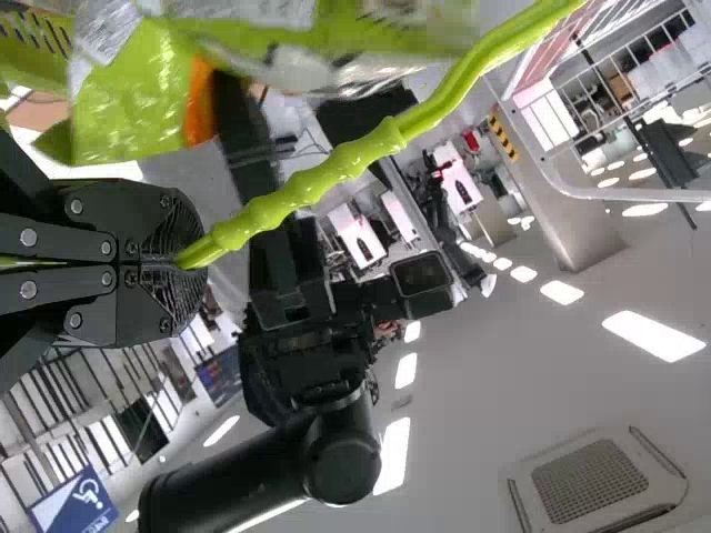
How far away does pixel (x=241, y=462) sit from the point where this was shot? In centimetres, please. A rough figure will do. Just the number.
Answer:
39
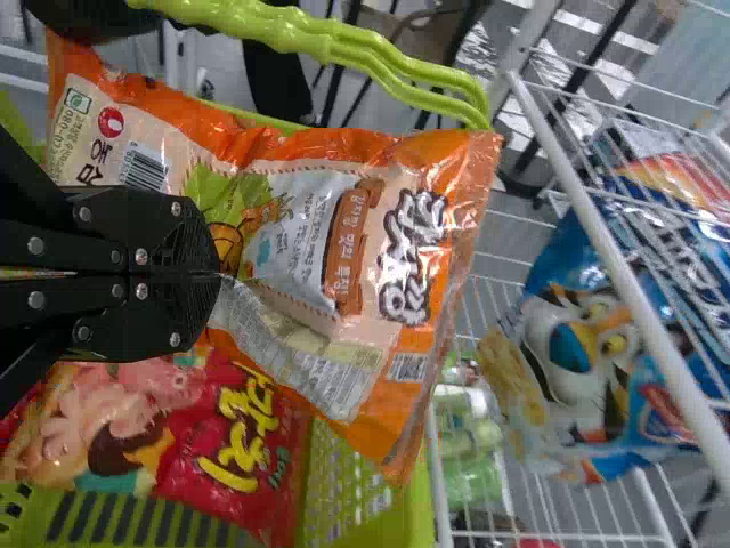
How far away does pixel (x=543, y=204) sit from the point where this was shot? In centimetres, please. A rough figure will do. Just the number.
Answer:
218
